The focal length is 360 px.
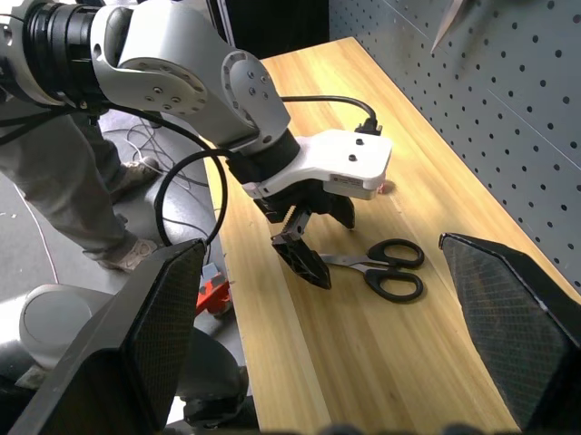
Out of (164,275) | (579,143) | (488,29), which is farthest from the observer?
(488,29)

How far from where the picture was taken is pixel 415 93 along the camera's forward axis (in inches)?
17.85

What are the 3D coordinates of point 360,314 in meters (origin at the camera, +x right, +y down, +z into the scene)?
(0.062, 0.081, 0.299)

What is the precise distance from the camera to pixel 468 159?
0.382 meters

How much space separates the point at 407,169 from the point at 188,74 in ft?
0.881

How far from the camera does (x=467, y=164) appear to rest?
0.386 metres

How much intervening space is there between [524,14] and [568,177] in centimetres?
13.0

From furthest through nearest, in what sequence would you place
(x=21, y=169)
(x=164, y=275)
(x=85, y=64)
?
(x=21, y=169) → (x=85, y=64) → (x=164, y=275)

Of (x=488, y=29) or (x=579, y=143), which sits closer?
(x=579, y=143)

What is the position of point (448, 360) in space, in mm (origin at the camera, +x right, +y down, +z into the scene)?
(124, 109, 270)

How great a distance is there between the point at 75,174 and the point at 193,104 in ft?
2.713

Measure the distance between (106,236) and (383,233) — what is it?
94.8 centimetres

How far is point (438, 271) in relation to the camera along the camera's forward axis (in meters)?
0.315

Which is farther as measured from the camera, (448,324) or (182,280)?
(448,324)

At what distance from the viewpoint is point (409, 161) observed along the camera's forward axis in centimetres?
40.0

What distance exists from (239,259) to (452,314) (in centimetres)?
19.4

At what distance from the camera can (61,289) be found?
0.351 metres

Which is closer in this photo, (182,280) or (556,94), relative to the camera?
(182,280)

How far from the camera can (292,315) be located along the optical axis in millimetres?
304

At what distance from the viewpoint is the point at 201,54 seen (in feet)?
0.690

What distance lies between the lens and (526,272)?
0.241 feet

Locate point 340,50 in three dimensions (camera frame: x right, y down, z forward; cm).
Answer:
(9.0, -27.8, 58.9)

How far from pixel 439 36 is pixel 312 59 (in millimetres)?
282
